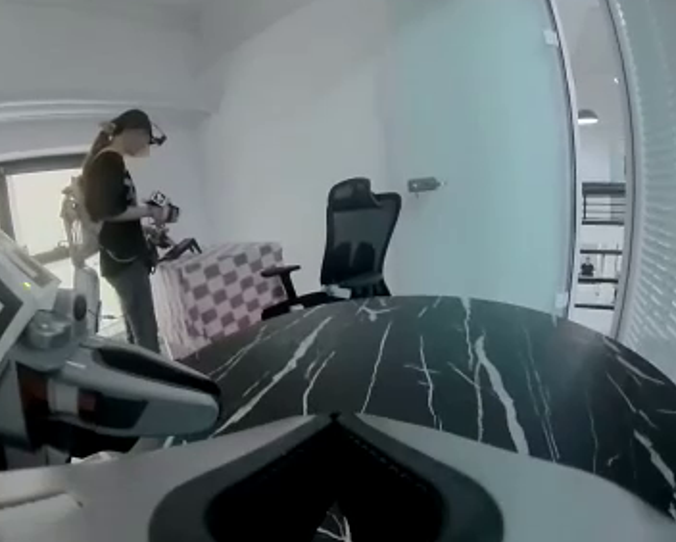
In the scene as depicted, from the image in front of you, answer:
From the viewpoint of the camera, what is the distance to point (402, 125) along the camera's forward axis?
1.65 m

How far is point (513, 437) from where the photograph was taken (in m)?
0.25

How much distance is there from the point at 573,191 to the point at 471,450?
171.3cm

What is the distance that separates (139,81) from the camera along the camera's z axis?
2.20 m

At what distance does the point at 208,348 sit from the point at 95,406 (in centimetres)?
46.9

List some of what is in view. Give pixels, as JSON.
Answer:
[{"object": "person", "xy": [120, 231]}]

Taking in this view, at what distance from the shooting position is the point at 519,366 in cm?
36.7

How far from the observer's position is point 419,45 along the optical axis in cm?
144.6

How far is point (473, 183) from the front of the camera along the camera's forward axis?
1508 mm

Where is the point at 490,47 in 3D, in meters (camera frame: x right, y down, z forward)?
(0.831, -1.232, 1.246)

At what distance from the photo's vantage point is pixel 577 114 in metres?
1.12

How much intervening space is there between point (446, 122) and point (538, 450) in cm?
169.2

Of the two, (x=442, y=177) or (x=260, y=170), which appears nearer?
(x=442, y=177)

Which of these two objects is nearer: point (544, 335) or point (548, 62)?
point (544, 335)

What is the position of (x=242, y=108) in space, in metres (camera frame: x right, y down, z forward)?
(-0.862, -1.466, 2.364)

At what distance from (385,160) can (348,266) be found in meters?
0.73

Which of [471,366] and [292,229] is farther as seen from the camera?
[292,229]

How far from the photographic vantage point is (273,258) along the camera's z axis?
1.71 meters
